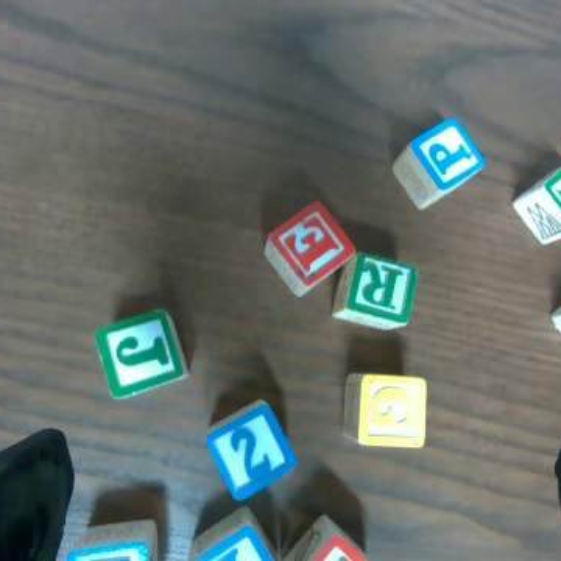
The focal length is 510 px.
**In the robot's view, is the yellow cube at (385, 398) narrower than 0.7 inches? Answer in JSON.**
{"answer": false}

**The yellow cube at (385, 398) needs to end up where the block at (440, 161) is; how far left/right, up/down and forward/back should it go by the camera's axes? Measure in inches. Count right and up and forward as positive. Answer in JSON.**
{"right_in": 1.2, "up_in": 4.4, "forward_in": 1.0}

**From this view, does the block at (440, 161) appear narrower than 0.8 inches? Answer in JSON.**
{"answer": false}

